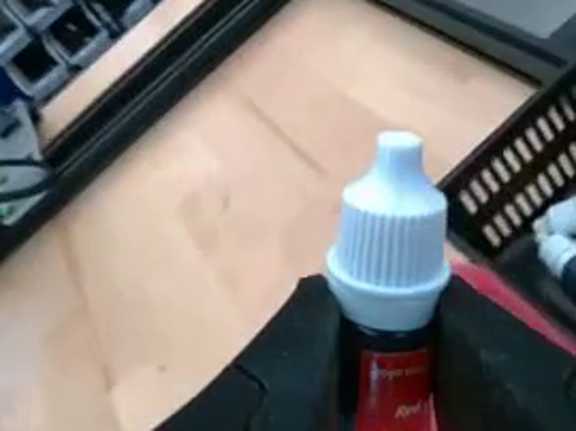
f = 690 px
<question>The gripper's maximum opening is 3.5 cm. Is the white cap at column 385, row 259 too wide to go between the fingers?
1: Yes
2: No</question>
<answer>2</answer>
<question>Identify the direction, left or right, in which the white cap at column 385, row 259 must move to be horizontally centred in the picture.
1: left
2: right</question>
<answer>1</answer>
